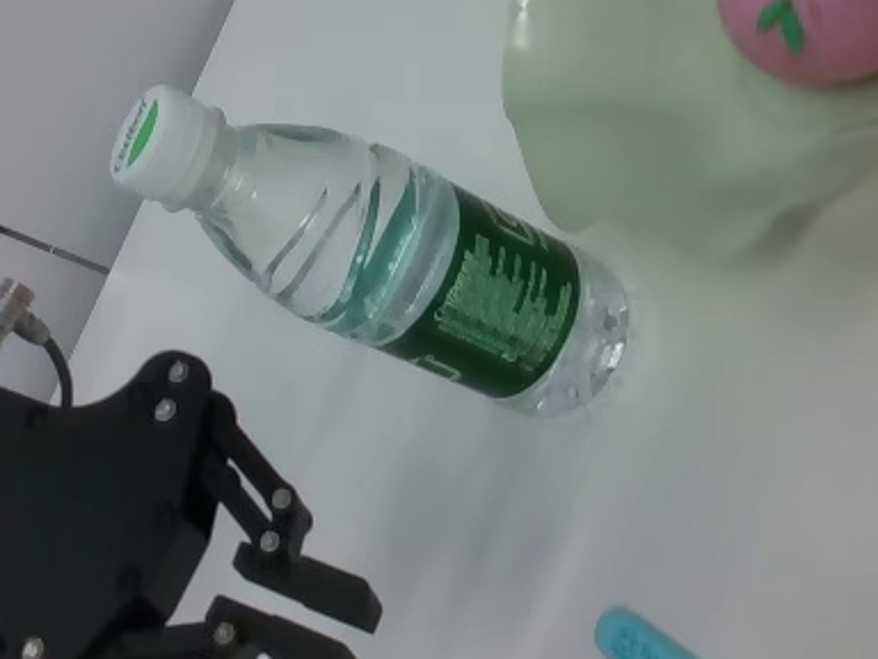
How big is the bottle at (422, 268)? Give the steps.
True span: about 18.0 cm
Edge pixels: (121, 131), (620, 358)
Span in pixels = sqrt((620 - 121)^2 + (358 - 131)^2) = 548 px
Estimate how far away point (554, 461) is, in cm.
47.5
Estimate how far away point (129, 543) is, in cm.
32.0
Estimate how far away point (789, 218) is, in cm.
43.5
